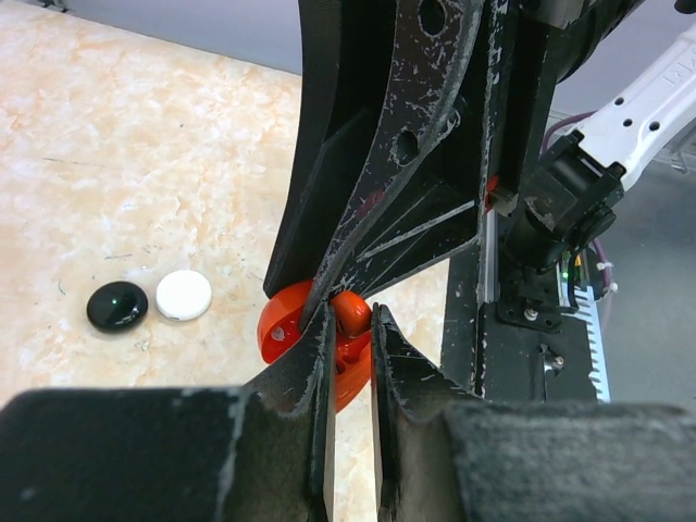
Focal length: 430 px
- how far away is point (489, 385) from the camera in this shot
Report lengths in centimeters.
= 39.9
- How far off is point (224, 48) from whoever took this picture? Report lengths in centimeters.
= 68.1
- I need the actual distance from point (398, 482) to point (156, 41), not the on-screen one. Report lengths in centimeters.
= 73.1
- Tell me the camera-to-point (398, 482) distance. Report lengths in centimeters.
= 6.5
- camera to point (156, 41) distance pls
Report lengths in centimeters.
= 62.5
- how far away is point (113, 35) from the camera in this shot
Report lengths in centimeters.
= 61.7
